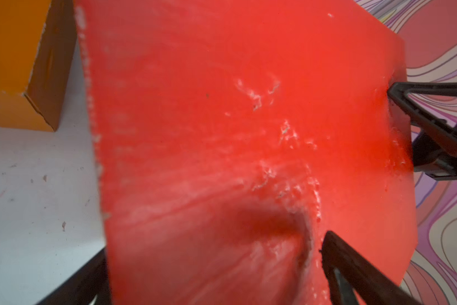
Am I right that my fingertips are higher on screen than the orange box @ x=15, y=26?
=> no
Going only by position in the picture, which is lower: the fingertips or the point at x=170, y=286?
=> the point at x=170, y=286
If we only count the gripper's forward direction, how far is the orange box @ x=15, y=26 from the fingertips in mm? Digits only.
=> 137
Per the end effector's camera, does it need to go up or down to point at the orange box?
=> up
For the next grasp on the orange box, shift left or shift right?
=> left
